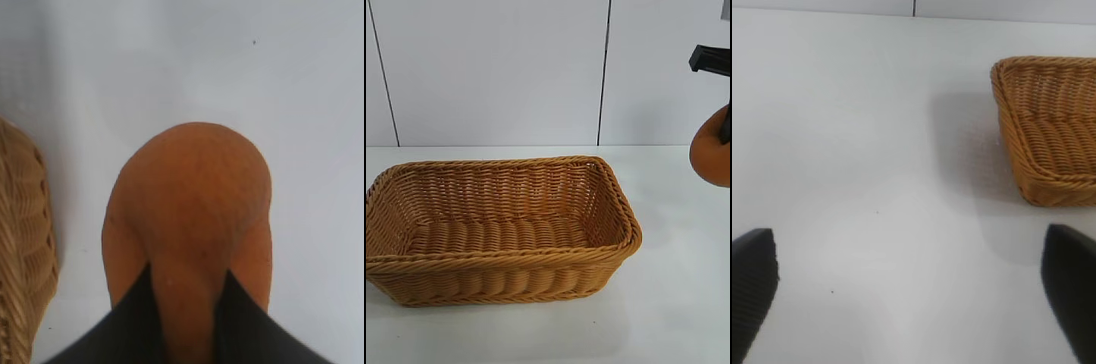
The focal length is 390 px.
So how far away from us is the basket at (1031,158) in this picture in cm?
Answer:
37.4 cm
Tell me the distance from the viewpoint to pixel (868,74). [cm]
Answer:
57.1 cm
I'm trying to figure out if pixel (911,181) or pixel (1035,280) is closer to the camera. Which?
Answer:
Pixel (1035,280)
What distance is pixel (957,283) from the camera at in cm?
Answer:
38.4 cm
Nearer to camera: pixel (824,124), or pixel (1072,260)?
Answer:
Pixel (1072,260)
